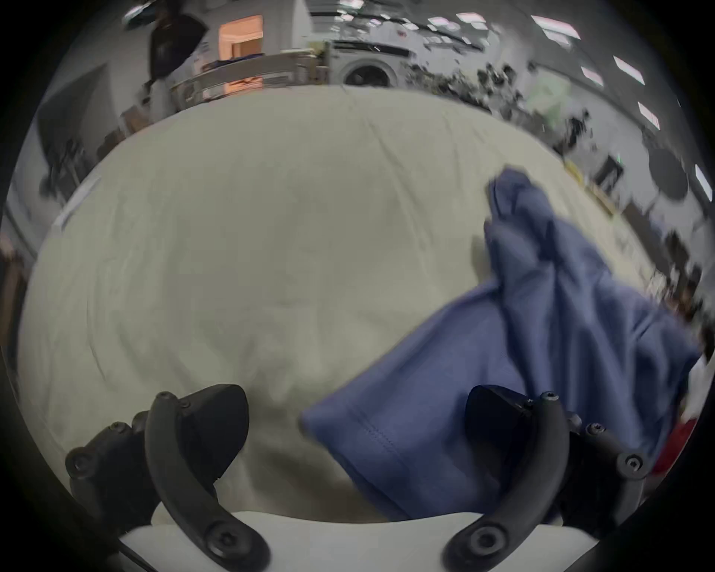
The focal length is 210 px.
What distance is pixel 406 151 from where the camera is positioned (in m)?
0.192

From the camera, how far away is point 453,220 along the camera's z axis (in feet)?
0.471

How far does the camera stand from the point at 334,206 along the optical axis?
135 mm

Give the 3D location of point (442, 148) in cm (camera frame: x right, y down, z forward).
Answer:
(10.7, -17.5, 21.5)

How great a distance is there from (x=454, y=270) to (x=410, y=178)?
0.316 feet

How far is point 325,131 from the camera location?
20.1 cm

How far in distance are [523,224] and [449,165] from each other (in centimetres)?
10.2

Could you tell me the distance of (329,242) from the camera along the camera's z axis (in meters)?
0.119

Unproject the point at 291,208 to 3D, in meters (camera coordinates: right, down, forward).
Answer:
(-0.045, -0.052, 0.131)

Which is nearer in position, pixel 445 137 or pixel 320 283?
pixel 320 283

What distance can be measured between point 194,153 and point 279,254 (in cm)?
22.0

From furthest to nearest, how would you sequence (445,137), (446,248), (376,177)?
(445,137), (376,177), (446,248)

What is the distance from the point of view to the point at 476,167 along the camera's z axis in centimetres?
20.3

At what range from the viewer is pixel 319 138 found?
19.0 centimetres

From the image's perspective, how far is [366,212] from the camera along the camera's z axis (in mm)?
135

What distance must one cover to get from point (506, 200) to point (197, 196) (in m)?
0.270

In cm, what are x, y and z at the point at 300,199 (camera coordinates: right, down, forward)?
(-4.0, -6.1, 13.6)

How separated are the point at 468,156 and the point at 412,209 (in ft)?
0.557

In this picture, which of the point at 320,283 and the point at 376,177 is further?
the point at 376,177

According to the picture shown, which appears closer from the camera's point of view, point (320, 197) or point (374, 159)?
point (320, 197)

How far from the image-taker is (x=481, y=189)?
6.94 inches

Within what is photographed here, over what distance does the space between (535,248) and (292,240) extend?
0.606 feet

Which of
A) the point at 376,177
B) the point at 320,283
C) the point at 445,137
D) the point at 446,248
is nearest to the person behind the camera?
the point at 320,283
